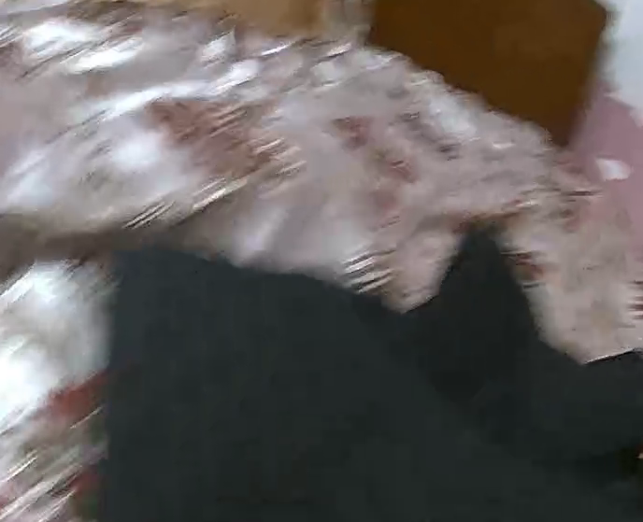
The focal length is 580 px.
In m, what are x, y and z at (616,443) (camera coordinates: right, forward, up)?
(0.207, 0.341, -0.108)

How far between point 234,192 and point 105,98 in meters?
0.149

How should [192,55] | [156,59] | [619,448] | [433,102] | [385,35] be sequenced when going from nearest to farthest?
1. [619,448]
2. [156,59]
3. [192,55]
4. [433,102]
5. [385,35]

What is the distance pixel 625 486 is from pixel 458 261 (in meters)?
0.203

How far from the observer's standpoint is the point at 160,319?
0.231 metres

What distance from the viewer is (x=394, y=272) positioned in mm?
461

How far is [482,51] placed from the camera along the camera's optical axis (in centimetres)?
141.6

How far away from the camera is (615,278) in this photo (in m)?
0.869

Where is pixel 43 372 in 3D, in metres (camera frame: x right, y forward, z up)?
(-0.113, 0.212, -0.044)

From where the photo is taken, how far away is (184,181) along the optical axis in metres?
0.378

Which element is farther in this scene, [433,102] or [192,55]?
[433,102]

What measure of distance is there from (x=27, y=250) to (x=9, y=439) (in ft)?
0.358

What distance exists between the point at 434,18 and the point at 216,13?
2.176 feet

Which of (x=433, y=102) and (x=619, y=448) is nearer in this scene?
(x=619, y=448)

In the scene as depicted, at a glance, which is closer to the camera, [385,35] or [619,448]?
[619,448]

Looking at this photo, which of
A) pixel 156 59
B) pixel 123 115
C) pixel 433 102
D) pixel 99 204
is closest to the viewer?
pixel 99 204

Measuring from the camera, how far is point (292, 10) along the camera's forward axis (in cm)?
122.7

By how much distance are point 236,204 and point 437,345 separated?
161 millimetres

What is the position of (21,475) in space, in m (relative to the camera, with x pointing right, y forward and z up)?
(-0.104, 0.173, -0.075)

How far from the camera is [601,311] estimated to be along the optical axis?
0.695 meters

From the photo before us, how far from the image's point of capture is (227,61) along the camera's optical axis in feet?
2.431

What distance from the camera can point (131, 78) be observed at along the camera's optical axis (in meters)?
0.478

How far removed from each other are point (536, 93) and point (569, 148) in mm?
211
